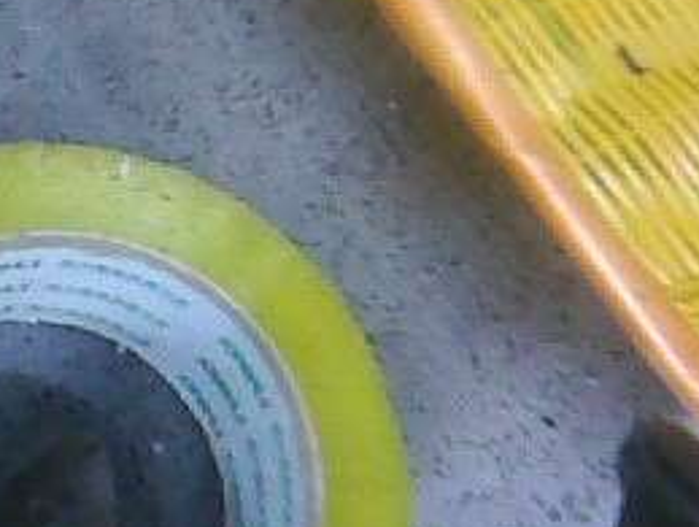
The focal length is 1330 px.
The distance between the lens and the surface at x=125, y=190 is 8 inches.
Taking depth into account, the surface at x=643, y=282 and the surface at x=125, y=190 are 4 inches apart.
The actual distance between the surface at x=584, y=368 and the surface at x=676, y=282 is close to 1 inch.
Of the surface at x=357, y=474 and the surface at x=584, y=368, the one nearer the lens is the surface at x=357, y=474.
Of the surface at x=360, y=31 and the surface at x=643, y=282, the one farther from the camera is the surface at x=360, y=31.
